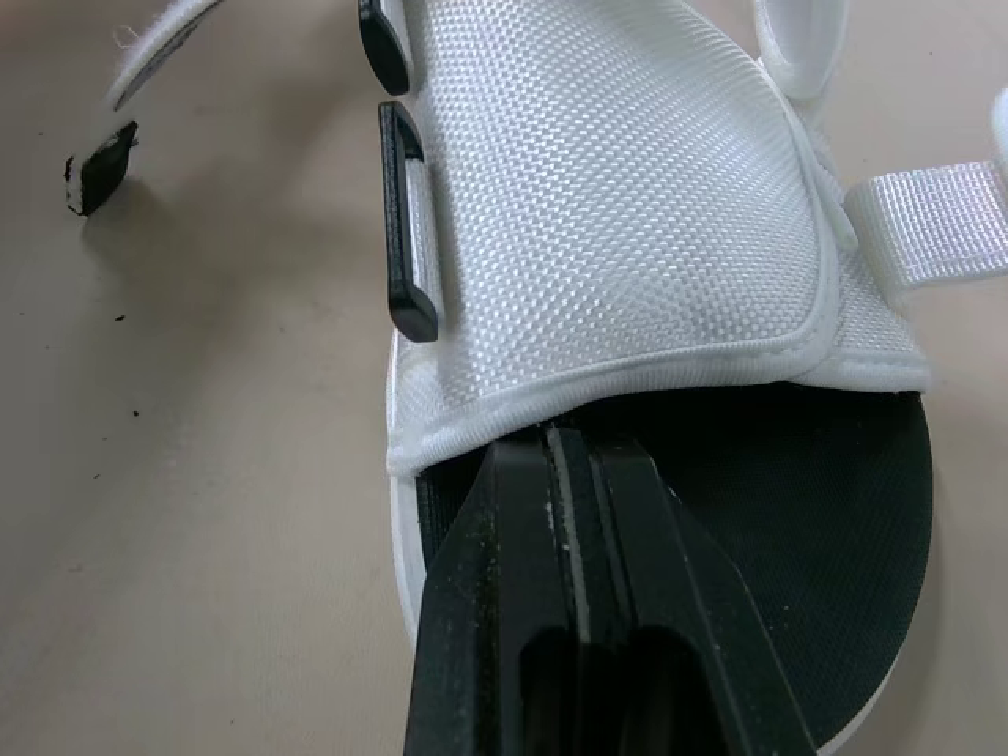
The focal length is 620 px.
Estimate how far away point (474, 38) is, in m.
0.11
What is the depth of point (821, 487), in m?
0.12
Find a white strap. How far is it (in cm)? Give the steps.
Position in the image: (799, 32)
Endpoints: (761, 50), (840, 50)
Apparent size = 840 - 761 = 79 px
True size: about 1.9 cm
Distance from the camera = focal length * true size / apparent size = 620 * 1.9 / 79 = 14.9 cm
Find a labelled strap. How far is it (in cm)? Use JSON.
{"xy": [933, 227], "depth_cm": 11.6}
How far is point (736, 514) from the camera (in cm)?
11.0
